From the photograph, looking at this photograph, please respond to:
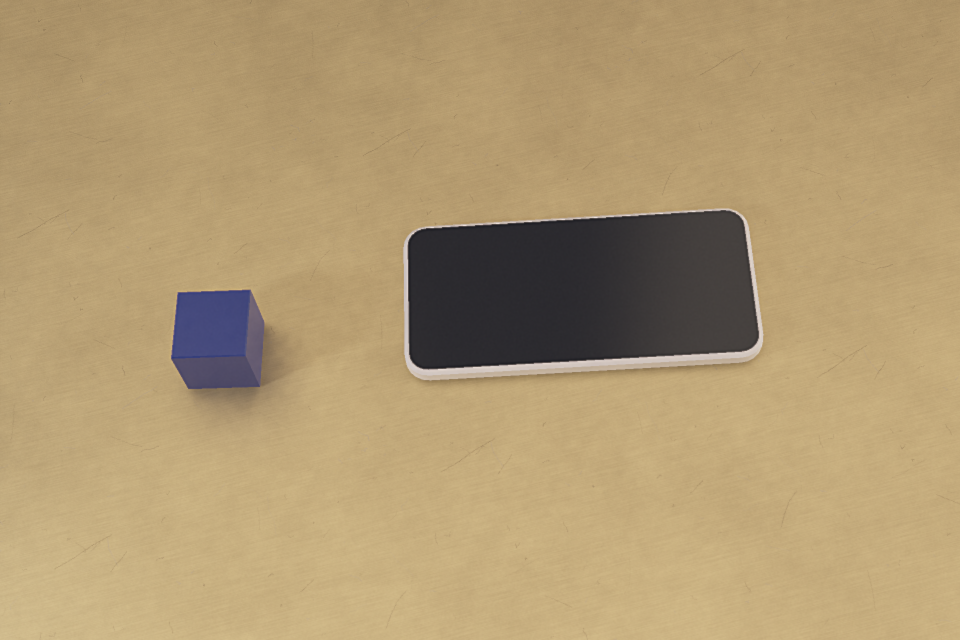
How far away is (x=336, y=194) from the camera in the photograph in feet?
2.267

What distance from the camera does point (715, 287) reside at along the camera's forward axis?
0.647 m

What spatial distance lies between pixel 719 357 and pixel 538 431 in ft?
0.275

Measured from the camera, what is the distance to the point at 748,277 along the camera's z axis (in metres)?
0.648

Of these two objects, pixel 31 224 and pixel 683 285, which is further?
pixel 31 224

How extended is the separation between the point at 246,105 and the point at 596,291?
7.90 inches

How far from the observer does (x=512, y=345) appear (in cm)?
64.0

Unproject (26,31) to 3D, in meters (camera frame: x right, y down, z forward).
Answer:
(-0.230, -0.146, 0.748)

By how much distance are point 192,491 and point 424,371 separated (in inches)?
4.37

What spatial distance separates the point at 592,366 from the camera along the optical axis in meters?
0.635

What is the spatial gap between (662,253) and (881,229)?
100mm

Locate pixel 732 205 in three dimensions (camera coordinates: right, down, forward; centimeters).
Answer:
(11.5, -5.2, 67.5)

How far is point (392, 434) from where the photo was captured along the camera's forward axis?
0.633m

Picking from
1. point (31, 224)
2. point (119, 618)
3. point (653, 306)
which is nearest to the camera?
point (119, 618)

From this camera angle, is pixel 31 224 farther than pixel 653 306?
Yes

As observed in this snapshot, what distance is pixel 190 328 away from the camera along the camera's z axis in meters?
0.627

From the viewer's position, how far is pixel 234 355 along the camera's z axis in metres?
0.620
